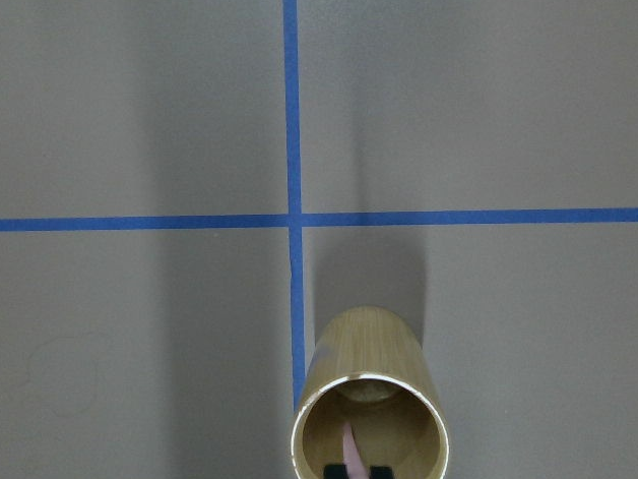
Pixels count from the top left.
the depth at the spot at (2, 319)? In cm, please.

around 38.8 centimetres

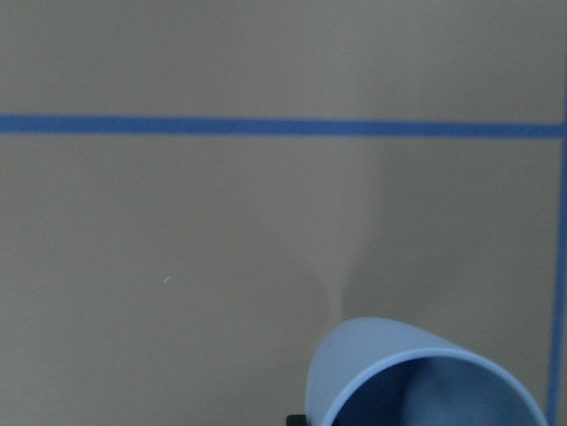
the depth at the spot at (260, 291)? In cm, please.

around 25.8 centimetres

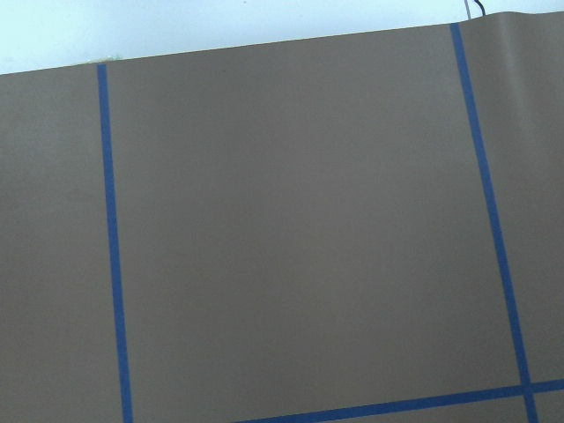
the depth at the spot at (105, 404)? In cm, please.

around 41.1 centimetres

